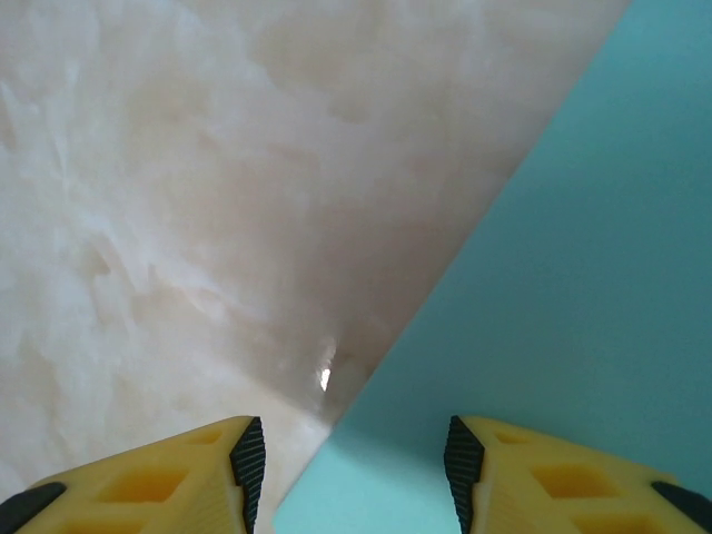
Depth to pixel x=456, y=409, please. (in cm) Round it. 9 cm
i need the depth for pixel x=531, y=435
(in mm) 78 mm
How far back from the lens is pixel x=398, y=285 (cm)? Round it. 9 cm
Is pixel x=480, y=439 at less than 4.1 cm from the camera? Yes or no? no
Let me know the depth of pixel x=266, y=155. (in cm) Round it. 10 cm
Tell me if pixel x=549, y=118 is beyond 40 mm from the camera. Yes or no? yes
